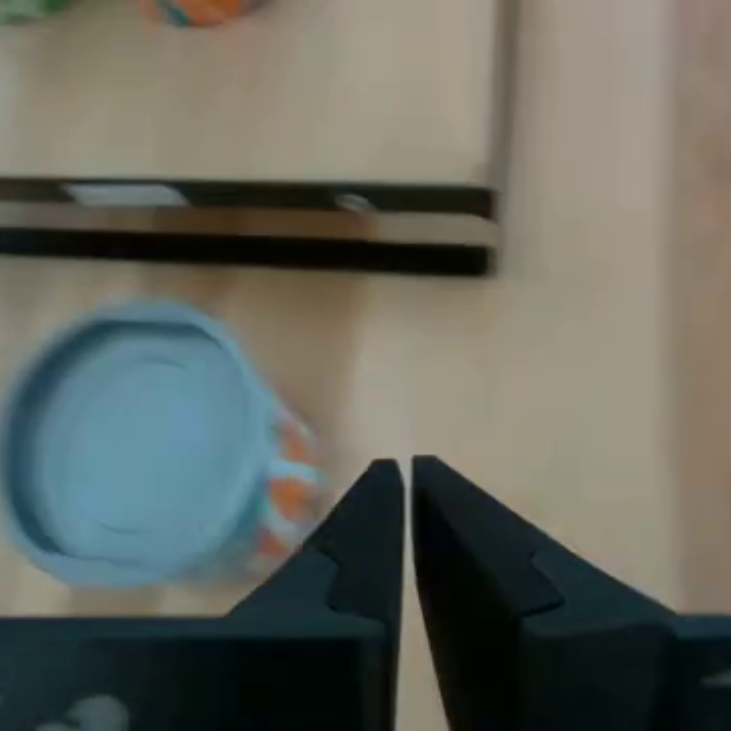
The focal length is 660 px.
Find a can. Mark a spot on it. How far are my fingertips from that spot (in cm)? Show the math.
Where the fingertips would meet: at (402, 487), depth ~ 11.0 cm
Can: at (157, 470), depth ~ 14.5 cm
Forward = object depth - fingertip depth = 14.5 - 11.0 = 3.5 cm
Right of the fingertips ~ -5.1 cm
Down from the fingertips ~ 0.2 cm
Total distance = sqrt(forward**2 + right**2 + down**2) = sqrt(3.5**2 + (-5.1)**2 + 0.2**2) = 6.2 cm
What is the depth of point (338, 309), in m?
0.21
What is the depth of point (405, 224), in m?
0.21
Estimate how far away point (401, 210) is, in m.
0.17
